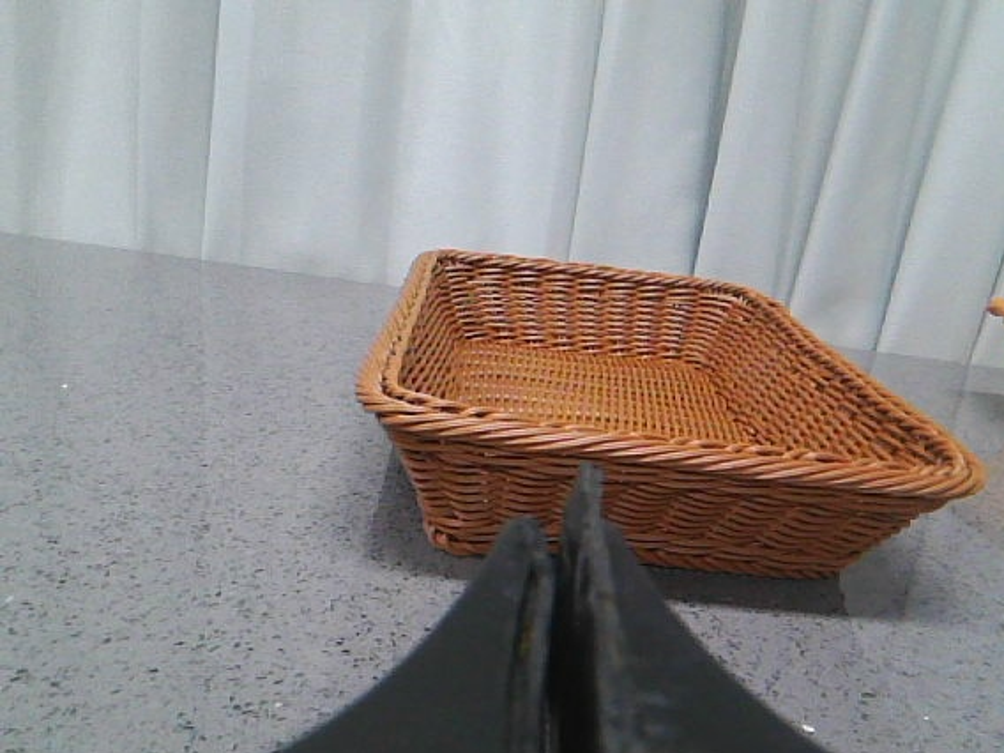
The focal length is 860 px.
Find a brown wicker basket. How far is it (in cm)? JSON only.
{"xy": [672, 463], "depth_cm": 29.9}
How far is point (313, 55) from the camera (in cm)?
71.3
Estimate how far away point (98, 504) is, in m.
0.34
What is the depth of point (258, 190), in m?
0.75
